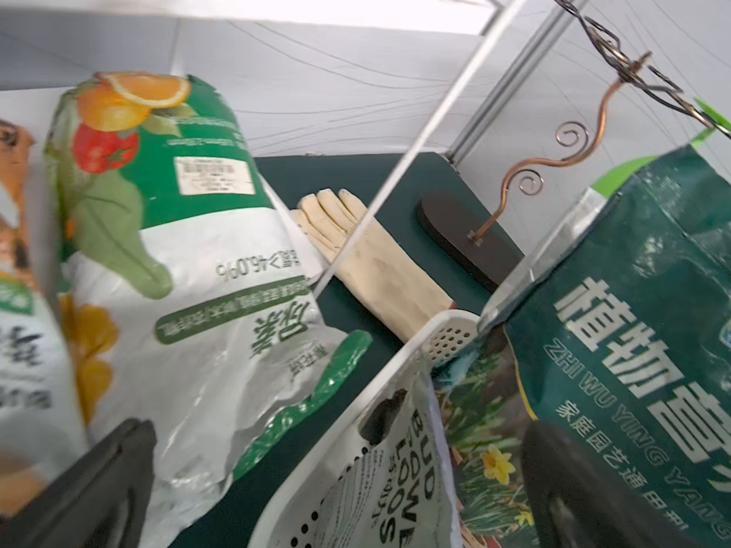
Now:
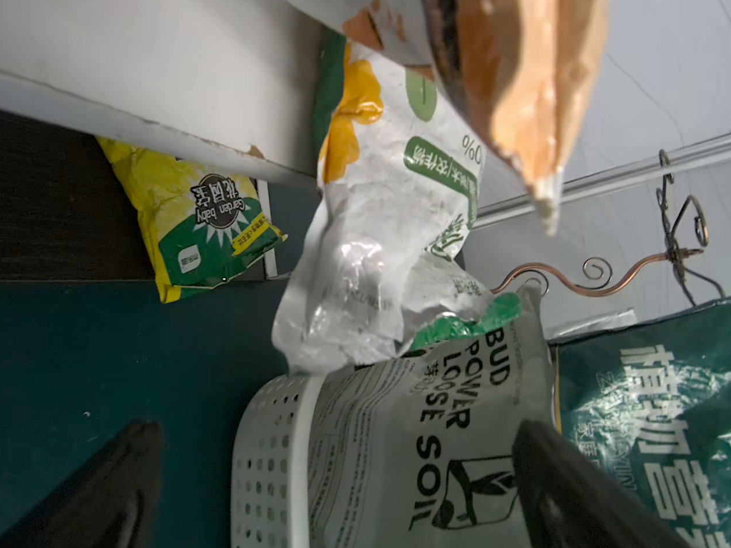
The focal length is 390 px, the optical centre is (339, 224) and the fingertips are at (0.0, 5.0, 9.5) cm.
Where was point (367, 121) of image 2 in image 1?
[110, 344]
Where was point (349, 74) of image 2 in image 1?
[78, 323]
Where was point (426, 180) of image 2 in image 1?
[189, 340]
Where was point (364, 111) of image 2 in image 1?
[103, 341]
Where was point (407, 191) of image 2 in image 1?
[172, 364]
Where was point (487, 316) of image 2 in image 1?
[320, 383]
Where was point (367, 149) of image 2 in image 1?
[121, 363]
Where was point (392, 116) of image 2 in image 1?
[129, 323]
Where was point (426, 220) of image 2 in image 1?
[199, 374]
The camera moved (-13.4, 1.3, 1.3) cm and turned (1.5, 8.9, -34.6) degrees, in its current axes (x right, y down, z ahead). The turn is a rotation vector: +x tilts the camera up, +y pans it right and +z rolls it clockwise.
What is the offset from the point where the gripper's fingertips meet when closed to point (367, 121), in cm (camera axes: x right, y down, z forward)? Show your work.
In image 1: (110, 344)
Lens distortion: small
Without the rotation = (110, 344) rotated by (-1.5, -8.9, 34.6) degrees = (-15, 180)
Parallax in x = -15 - 367 = -382 px
Pixels from centre = -15 - 339 = -354 px
Depth = (focal length × move right - pixels from centre × move ahead) / parallax = (390 × (-13.4) - (-354) × 1.3) / (-382) = (-5226 - (-460.2)) / (-382) = -4765.8 / (-382) = 12.5 cm
Right of the camera ≈ 0.9 cm
Down from the camera ≈ -3.1 cm
Offset = (right, down, depth) - fingertips = (0.9, -3.1, 12.5) - (0.0, 5.0, 9.5) = (0.9, -8.1, 3.0) cm
Would closing now pinch that exact spot? no
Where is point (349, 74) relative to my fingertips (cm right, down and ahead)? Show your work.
In image 1: (78, 323)
Lens distortion: small
Without the rotation = (78, 323) rotated by (-1.5, -8.9, 34.6) degrees = (-34, 139)
Parallax in x = -34 - 349 = -383 px
Pixels from centre = -34 - 339 = -373 px
Depth = (focal length × move right - pixels from centre × move ahead) / parallax = (390 × (-13.4) - (-373) × 1.3) / (-383) = (-5226 - (-484.9)) / (-383) = -4741.1 / (-383) = 12.4 cm
Right of the camera ≈ 0.3 cm
Down from the camera ≈ -4.5 cm
Offset = (right, down, depth) - fingertips = (0.3, -4.5, 12.4) - (0.0, 5.0, 9.5) = (0.3, -9.5, 2.9) cm
Would closing now pinch that exact spot? no
